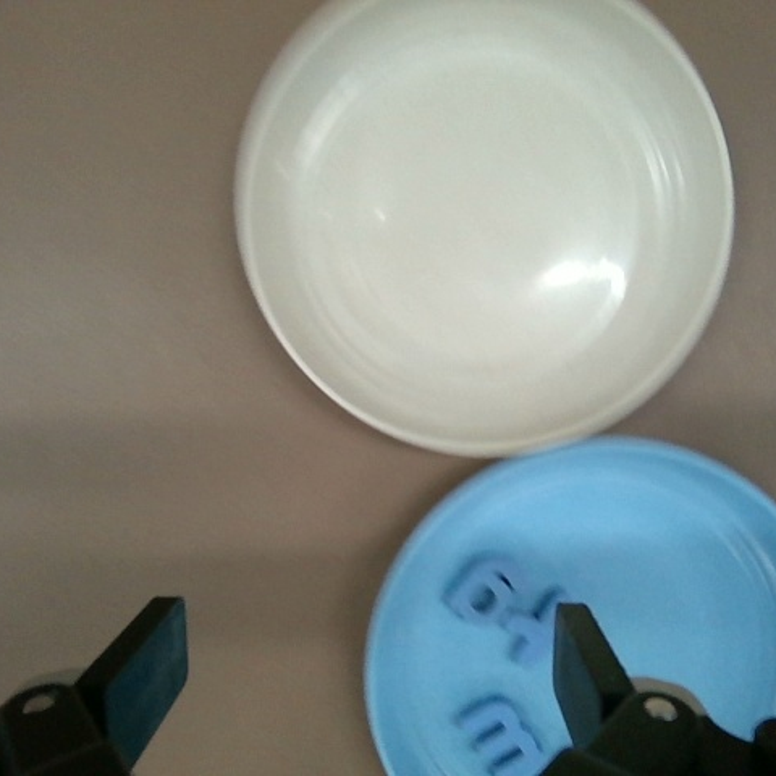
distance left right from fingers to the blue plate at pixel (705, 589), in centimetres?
13.7 centimetres to the right
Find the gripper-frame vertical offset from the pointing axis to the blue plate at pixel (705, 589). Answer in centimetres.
3.0 centimetres down
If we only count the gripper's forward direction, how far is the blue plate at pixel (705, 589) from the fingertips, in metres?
approximately 0.101 metres
